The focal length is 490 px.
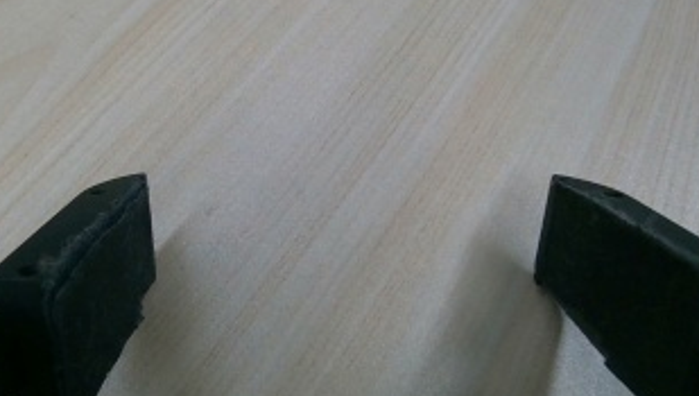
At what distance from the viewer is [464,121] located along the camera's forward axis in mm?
126

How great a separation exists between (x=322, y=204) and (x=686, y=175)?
3.46 inches

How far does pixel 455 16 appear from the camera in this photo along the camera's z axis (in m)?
0.141

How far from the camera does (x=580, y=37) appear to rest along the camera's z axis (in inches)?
5.56

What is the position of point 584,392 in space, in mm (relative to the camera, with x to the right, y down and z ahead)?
(45, 38, 101)

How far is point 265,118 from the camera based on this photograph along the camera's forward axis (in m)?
0.121

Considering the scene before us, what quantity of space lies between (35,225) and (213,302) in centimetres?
4.5

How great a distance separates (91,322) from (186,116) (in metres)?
0.066

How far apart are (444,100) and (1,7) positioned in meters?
0.127

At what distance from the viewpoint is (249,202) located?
111 millimetres

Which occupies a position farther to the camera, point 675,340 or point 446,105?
point 446,105

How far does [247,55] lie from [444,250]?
0.234 feet

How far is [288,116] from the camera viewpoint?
0.122m

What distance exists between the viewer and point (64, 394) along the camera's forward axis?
2.36 inches

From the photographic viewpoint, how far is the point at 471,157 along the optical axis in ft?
0.399

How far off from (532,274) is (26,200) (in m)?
0.115

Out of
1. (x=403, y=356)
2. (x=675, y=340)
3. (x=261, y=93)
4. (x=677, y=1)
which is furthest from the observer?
(x=677, y=1)

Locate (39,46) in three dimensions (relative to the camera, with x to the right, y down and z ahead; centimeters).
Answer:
(-8.5, -4.1, 12.4)

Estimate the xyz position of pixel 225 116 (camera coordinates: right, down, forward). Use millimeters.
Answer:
(-31, -20, 120)

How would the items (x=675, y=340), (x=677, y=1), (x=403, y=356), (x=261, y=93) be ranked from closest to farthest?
(x=675, y=340) < (x=403, y=356) < (x=261, y=93) < (x=677, y=1)

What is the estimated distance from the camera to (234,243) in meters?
0.107

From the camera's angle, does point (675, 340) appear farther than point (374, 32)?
No
